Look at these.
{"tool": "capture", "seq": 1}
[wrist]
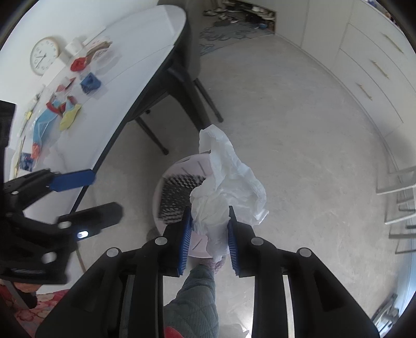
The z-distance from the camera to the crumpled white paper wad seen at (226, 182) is 132 millimetres.
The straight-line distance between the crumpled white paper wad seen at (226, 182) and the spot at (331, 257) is 1025 millimetres.
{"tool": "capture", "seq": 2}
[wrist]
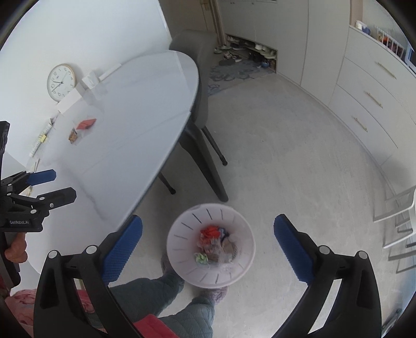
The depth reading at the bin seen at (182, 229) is 508 millimetres.
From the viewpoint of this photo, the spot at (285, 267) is 725 millimetres away.
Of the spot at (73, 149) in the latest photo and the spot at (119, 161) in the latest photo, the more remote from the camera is the spot at (73, 149) in the latest photo.
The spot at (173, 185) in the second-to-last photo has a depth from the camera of 404 millimetres.
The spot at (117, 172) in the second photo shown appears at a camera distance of 306 millimetres.
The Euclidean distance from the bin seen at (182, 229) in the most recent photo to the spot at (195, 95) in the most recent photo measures 412 millimetres.
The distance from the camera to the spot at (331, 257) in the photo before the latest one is 638 millimetres.
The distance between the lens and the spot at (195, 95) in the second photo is 378 millimetres.
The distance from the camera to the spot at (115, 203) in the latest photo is 271 millimetres.
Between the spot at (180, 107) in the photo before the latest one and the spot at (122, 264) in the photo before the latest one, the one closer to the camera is the spot at (122, 264) in the photo before the latest one.
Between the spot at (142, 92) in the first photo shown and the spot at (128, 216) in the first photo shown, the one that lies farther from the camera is the spot at (128, 216) in the first photo shown.
